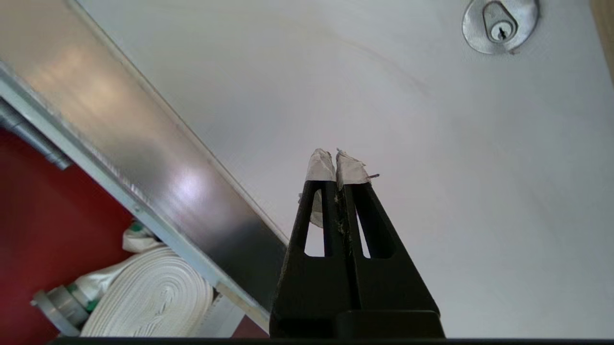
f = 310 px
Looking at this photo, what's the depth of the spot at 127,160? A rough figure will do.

55 centimeters.

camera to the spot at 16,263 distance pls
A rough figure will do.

56 centimeters.

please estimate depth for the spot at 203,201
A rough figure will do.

58 centimeters.

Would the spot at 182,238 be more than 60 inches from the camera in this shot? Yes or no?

No.

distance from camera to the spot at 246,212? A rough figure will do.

57 centimeters.

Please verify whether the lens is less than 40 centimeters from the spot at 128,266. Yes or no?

No.

